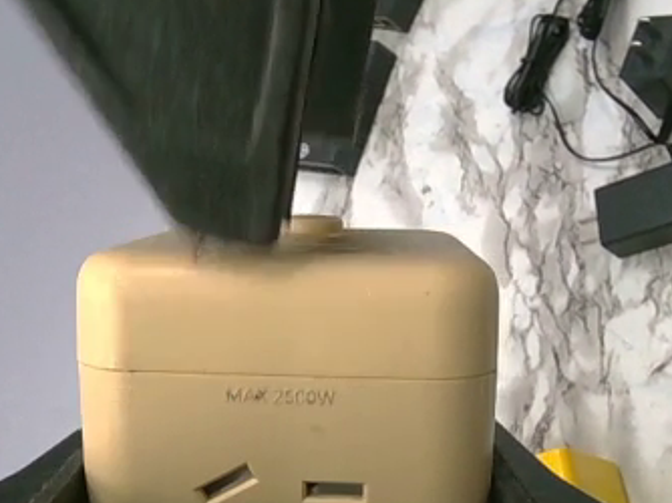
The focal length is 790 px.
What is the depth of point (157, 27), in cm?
8.5
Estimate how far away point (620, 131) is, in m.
0.452
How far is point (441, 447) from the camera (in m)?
0.102
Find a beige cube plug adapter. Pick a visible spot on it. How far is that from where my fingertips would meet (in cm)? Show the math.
Where the fingertips would meet: at (296, 429), depth ~ 14.9 cm
Beige cube plug adapter: at (288, 401), depth ~ 10.1 cm
Forward = object depth - fingertip depth = 10.1 - 14.9 = -4.8 cm
Right of the fingertips ~ 0.1 cm
Down from the fingertips ~ -1.0 cm
Distance = sqrt(forward**2 + right**2 + down**2) = sqrt((-4.8)**2 + 0.1**2 + (-1.0)**2) = 4.9 cm
